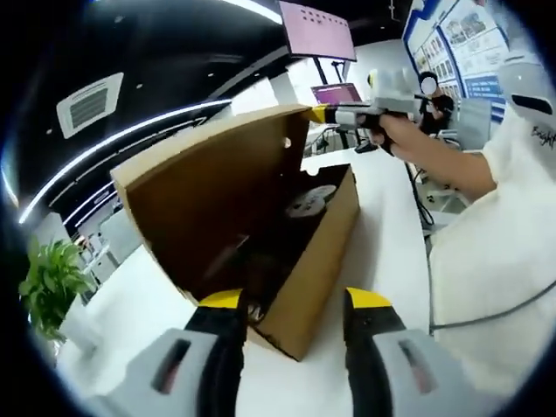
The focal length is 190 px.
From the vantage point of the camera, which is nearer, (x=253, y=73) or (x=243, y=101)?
(x=253, y=73)

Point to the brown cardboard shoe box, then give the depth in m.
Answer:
(322, 270), 0.179 m

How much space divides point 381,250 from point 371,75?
0.866 ft

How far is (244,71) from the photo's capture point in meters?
3.674

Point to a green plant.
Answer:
[50,279]

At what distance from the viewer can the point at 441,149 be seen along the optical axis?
19.5 centimetres

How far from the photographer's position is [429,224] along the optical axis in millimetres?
279

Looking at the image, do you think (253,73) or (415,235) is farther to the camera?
(253,73)

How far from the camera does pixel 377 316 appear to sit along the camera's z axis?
0.228 ft

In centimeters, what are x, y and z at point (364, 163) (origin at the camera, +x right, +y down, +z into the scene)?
(28.1, -15.0, 53.9)

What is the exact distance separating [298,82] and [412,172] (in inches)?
199.01

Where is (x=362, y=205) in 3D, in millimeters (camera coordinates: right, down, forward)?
(166, -6, 336)

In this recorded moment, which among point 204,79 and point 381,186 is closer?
point 381,186

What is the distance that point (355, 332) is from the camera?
0.064 metres

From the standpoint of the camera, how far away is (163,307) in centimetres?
28.7

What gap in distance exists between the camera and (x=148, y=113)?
2845mm

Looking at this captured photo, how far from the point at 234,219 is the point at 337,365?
0.749 feet

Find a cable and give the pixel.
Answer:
[488, 318]

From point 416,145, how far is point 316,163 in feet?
1.778

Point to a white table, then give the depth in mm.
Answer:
(383, 200), 321 mm

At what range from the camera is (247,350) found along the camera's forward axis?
0.167 metres
